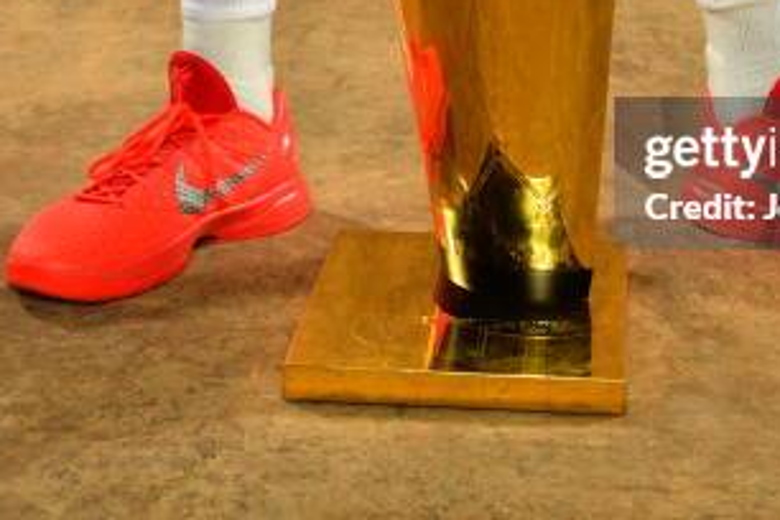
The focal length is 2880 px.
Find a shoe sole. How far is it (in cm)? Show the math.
Position in the image: (172, 256)
Opposite edges: (11, 286), (309, 202)
Size in pixels = √((309 - 11)² + (286 - 202)²) = 310 px
Actual size ≈ 24.4 cm
Distance = focal length · actual size / size in pixels = 2880 · 24.4 / 310 = 226.7 cm
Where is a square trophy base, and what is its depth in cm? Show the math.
Position in the image: (444, 353)
Opposite edges: (302, 322), (623, 358)
Size in pixels = √((623 - 302)² + (358 - 322)²) = 323 px
Actual size ≈ 22.4 cm
Distance = focal length · actual size / size in pixels = 2880 · 22.4 / 323 = 199.7 cm
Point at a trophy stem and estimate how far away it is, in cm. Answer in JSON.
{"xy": [505, 80], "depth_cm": 197.2}
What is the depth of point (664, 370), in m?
2.035
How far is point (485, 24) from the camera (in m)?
1.960
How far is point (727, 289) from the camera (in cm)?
218.1
